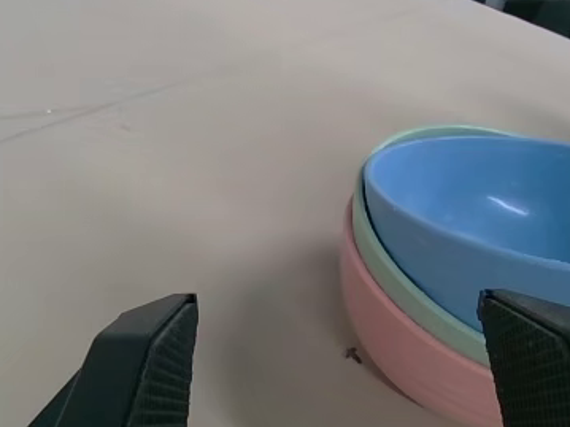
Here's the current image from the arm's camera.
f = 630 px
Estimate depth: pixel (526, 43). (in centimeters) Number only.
71.0
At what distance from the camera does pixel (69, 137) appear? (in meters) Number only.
0.348
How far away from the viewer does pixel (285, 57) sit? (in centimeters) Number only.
50.4
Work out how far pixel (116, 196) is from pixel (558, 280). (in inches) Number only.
8.5
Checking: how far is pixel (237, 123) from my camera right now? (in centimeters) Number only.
40.0
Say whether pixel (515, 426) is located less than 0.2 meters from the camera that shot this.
yes
